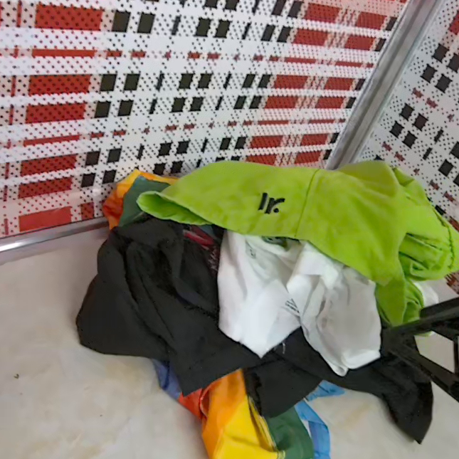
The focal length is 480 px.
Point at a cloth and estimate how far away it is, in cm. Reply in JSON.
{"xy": [359, 211], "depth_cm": 51.2}
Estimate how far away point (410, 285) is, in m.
0.605
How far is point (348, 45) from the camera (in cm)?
74.7
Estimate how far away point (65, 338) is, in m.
0.485
